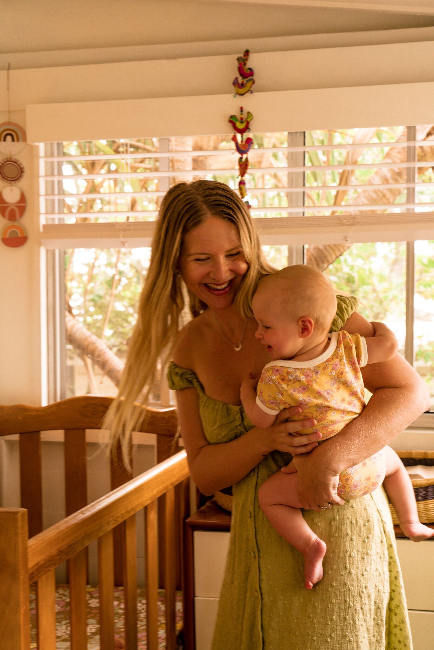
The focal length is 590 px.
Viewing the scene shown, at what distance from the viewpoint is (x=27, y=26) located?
8.38 ft

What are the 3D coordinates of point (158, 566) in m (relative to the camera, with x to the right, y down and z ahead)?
(-0.24, 0.97, 2.36)

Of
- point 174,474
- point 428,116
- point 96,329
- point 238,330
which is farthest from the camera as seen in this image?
point 96,329

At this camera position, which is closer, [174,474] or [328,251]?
[174,474]

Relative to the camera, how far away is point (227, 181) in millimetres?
2518

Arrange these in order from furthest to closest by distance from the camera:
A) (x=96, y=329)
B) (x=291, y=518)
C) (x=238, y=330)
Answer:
(x=96, y=329), (x=238, y=330), (x=291, y=518)

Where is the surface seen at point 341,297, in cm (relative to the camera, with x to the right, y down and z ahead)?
(26, -6, 122)

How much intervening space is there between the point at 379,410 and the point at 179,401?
0.47 m

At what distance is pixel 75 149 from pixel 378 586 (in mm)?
2216

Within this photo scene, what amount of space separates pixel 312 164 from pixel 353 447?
170 cm

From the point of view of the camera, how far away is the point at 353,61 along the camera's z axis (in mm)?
2283

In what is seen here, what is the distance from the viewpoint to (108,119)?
8.00ft

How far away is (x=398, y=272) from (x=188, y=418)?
4.69ft

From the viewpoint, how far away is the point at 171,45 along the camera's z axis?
7.98 feet

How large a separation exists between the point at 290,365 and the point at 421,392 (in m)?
0.27

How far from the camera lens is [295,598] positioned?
1140mm

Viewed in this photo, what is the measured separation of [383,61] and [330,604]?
1979 millimetres

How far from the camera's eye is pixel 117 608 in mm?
2301

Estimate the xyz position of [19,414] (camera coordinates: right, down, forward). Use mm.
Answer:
(-830, 378, 2469)

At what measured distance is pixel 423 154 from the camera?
239 centimetres

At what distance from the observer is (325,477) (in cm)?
107

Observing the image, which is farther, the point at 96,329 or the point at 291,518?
the point at 96,329

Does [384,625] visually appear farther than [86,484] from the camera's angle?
No
